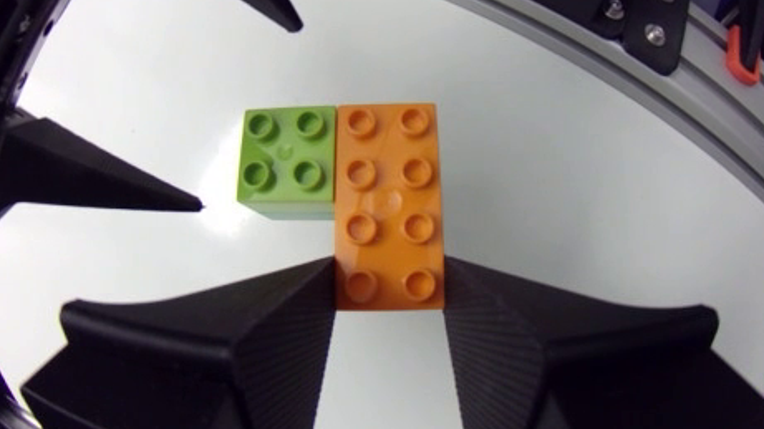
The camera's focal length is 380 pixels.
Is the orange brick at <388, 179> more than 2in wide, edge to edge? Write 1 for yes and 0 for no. 0
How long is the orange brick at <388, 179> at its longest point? roughly 2.5in
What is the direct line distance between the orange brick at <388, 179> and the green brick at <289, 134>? roughly 1.4in
